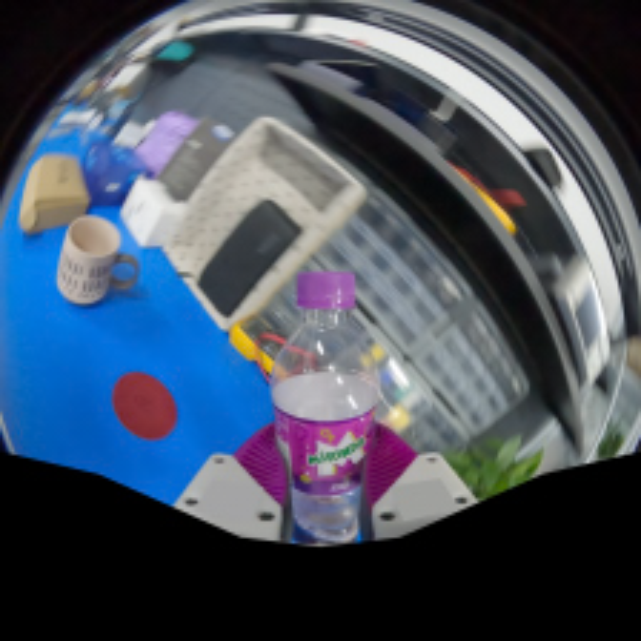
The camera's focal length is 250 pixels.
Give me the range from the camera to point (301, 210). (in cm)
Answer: 43.4 cm
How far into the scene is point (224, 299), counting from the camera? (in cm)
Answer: 43.1 cm
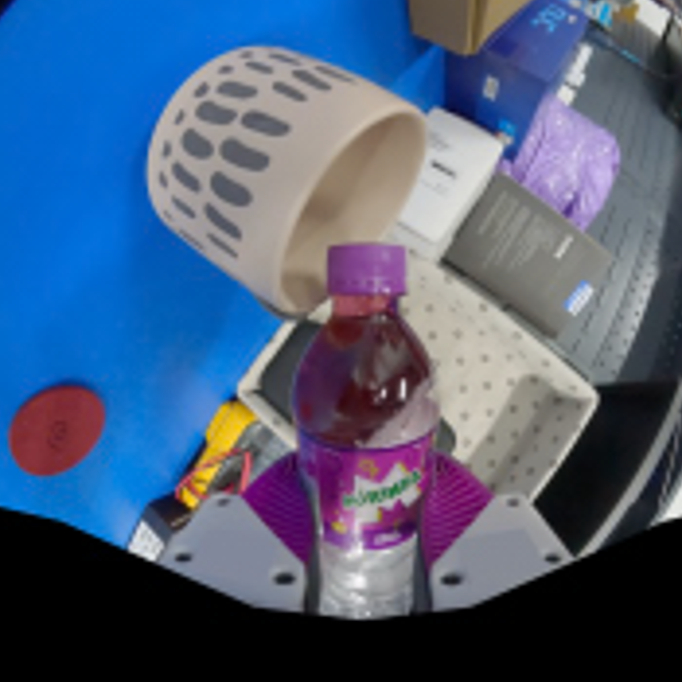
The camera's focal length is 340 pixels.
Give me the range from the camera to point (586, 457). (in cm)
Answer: 38.6 cm
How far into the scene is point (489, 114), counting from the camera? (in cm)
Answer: 28.2 cm
